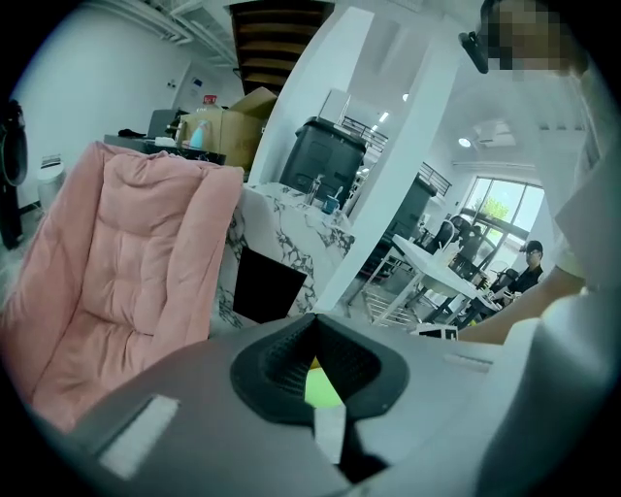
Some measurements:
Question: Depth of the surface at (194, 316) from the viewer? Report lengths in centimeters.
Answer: The depth is 21.1 centimeters.

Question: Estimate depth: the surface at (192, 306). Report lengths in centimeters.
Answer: I'd estimate 21.9 centimeters.

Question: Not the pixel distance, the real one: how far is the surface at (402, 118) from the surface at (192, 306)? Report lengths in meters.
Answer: I get 1.260 meters.

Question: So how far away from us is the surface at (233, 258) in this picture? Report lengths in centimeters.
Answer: Depth: 55.4 centimeters.

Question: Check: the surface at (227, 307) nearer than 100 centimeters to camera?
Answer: yes

